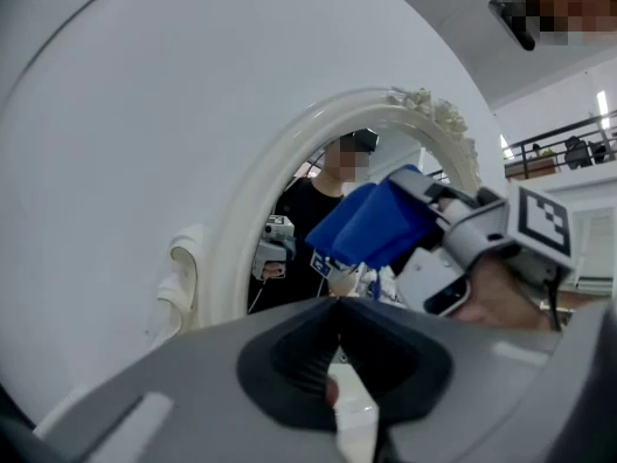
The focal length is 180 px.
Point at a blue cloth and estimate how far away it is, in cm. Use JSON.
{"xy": [378, 222], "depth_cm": 17.9}
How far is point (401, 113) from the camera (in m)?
0.283
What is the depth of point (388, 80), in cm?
28.2
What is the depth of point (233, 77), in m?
0.181
